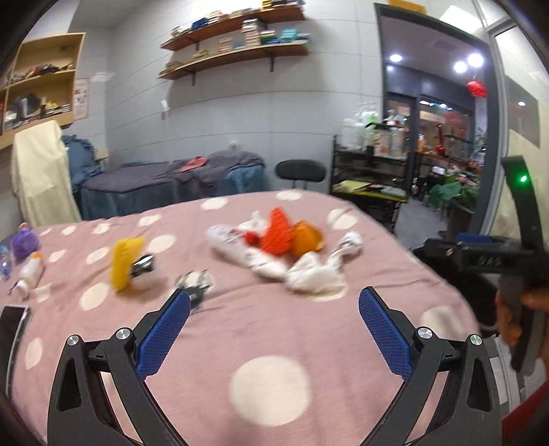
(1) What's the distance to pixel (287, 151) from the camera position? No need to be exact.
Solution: 54 inches
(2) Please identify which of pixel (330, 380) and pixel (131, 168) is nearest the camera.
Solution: Pixel (330, 380)
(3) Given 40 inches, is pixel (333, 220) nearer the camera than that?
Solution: Yes
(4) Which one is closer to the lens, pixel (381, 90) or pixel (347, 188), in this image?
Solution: Pixel (347, 188)
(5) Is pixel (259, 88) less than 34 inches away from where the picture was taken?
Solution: No
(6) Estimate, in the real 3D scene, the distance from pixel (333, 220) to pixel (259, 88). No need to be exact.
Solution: 50 inches
